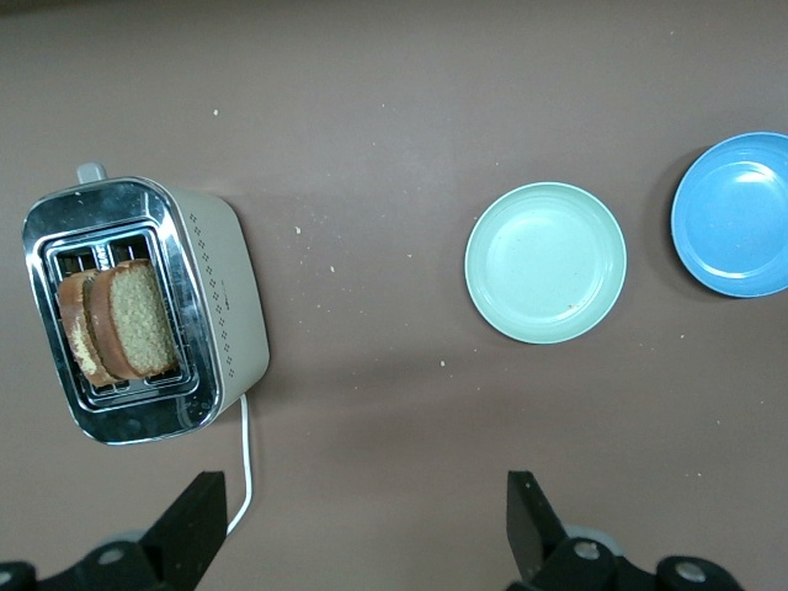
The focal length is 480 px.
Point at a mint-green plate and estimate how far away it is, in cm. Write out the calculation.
Position in the image: (546, 255)
Edge pixels: (466, 262), (626, 262)
Apparent size = 626 − 466 = 160 px
Real size ≈ 19.8 cm
Distance = focal length × real size / apparent size = 480 × 19.8 / 160 = 59.4 cm
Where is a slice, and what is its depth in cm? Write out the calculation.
Position in the image: (132, 331)
Edge pixels: (115, 267), (144, 376)
Apparent size = √((144 − 115)² + (376 − 267)²) = 113 px
Real size ≈ 9.8 cm
Distance = focal length × real size / apparent size = 480 × 9.8 / 113 = 41.6 cm
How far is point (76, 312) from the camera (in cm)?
40.0
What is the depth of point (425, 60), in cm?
58.3
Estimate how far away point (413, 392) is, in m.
0.63
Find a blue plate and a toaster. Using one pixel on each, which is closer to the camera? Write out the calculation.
Blue plate: at (729, 221), depth ≈ 58.7 cm
Toaster: at (96, 224), depth ≈ 43.2 cm
Depths: 43.2 < 58.7
Answer: toaster
